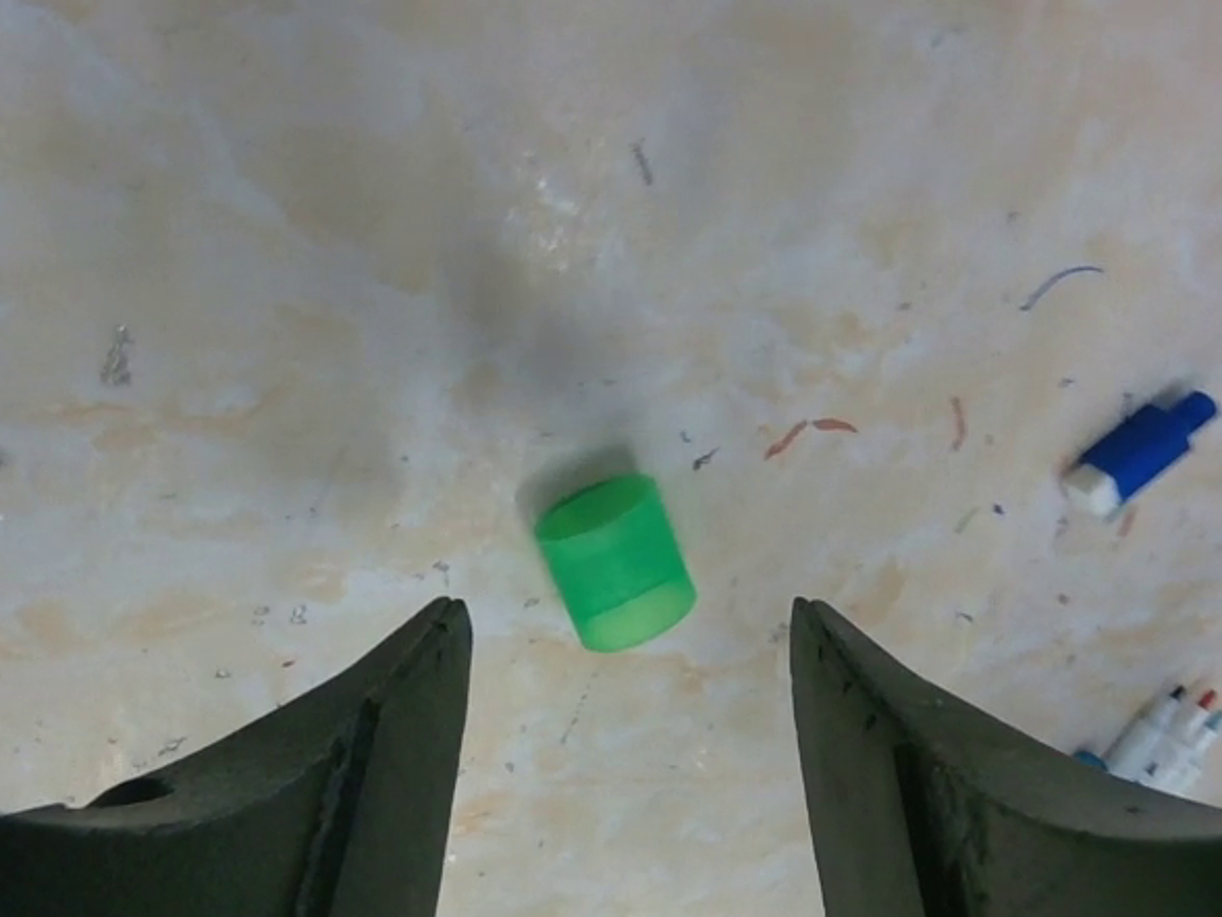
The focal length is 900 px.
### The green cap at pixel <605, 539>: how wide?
About 2.5 centimetres across.

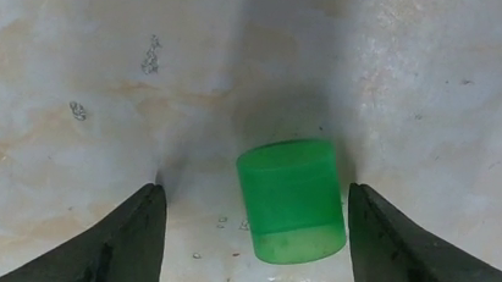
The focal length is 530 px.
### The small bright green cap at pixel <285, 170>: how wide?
About 2.5 centimetres across.

